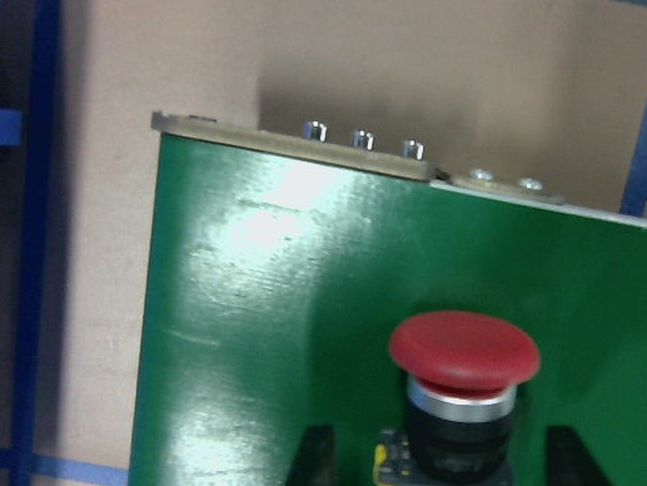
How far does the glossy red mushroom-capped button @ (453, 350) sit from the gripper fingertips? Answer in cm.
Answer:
3.1
